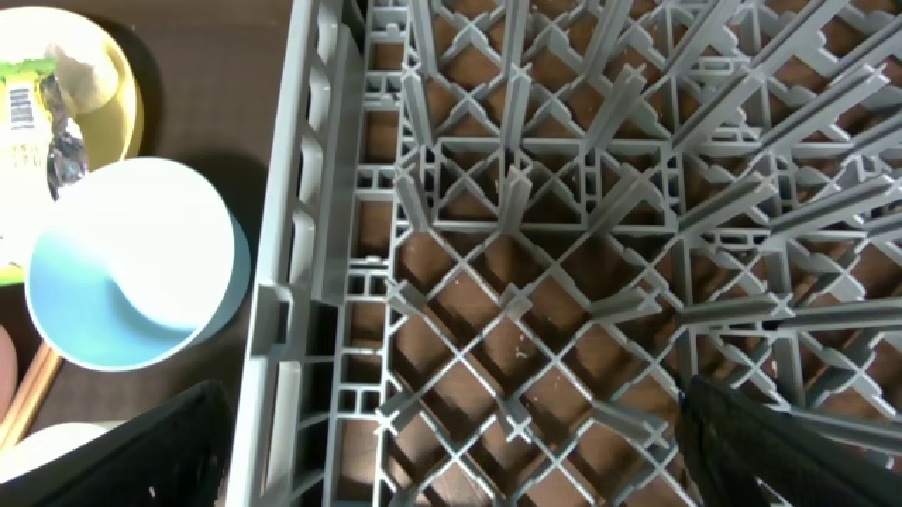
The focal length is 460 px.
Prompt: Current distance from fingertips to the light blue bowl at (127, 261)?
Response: 28.6 cm.

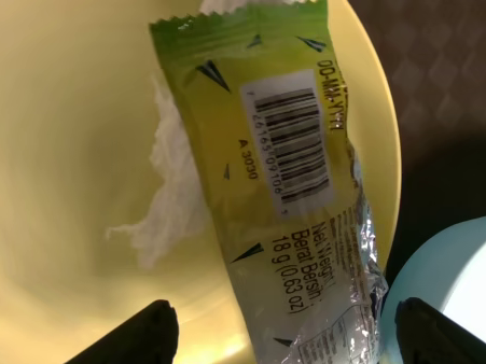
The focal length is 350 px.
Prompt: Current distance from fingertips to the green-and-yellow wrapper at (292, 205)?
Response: 3.3 cm.

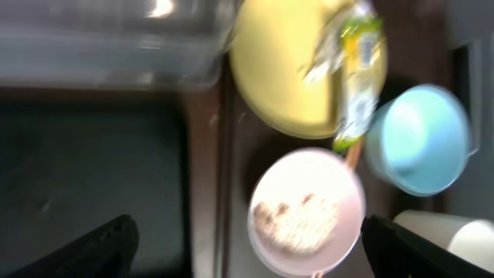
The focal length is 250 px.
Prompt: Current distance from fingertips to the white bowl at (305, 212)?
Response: 20.9 cm.

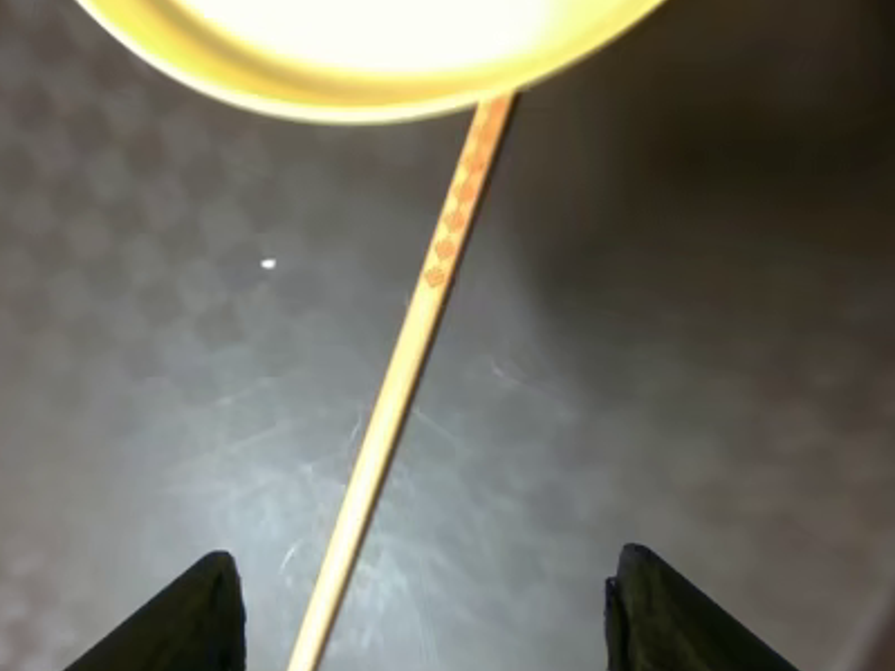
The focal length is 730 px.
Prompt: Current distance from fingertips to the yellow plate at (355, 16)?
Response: 14.1 cm.

